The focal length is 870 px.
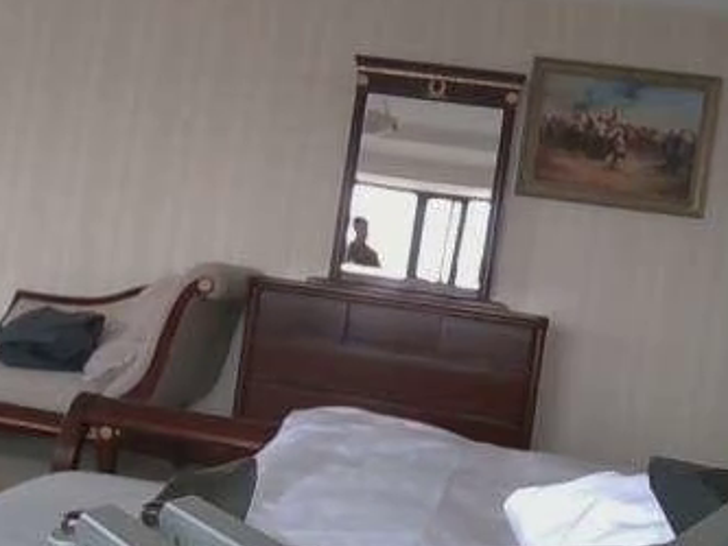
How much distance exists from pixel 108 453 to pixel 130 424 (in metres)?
1.397

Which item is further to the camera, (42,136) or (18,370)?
(42,136)

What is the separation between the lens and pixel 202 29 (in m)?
3.941

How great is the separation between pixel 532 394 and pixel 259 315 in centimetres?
109.1

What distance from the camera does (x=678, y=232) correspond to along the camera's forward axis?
362.4 centimetres

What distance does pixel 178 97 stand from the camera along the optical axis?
394.8cm

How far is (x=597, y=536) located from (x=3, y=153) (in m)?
3.989

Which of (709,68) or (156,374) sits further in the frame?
(709,68)

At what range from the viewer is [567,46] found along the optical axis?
3710mm

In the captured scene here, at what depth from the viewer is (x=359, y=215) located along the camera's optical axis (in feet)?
12.375

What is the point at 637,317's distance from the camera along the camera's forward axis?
11.939 feet

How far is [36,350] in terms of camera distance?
11.131 ft

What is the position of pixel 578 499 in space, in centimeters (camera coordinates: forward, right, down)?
(60.9, 15.4, 16.2)

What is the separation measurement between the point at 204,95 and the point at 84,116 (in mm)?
571

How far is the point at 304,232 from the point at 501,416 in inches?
48.30

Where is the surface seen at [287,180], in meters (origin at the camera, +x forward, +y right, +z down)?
(3.868, -0.337, -0.413)

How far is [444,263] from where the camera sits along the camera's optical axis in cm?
372.6

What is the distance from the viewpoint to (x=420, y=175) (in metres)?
3.743

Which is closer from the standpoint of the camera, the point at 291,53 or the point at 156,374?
the point at 156,374

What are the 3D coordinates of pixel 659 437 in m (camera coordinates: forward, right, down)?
(3.606, 1.258, 0.704)

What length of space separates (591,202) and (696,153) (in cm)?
48.9
